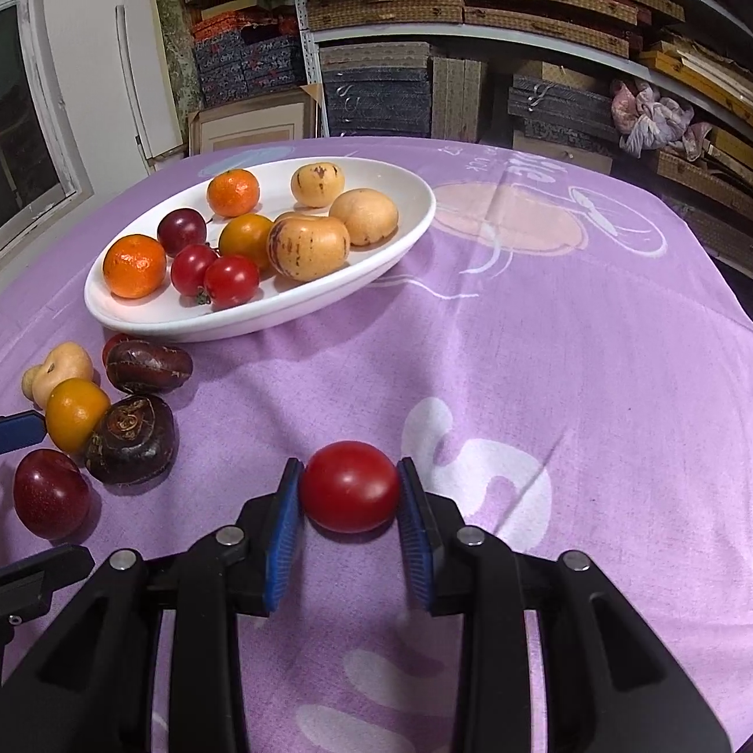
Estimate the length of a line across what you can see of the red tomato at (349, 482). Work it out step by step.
Real span ≈ 3.1 cm
Opposite edges: (349, 440), (349, 534)
Span in pixels = 534 - 440 = 94 px
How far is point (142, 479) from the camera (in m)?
0.128
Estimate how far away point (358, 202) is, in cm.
20.4
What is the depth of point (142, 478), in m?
0.128
